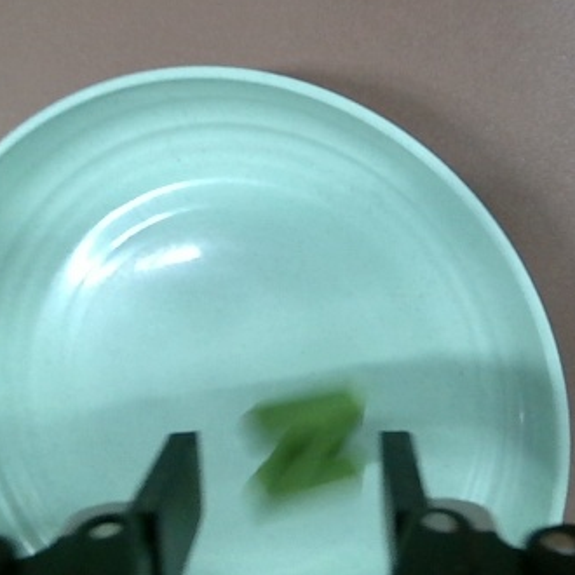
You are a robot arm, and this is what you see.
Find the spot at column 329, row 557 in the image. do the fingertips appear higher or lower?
higher
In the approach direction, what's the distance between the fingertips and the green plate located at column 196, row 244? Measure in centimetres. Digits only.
5.2
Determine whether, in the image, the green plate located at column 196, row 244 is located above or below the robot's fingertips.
above
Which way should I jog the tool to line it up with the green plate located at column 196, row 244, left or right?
left
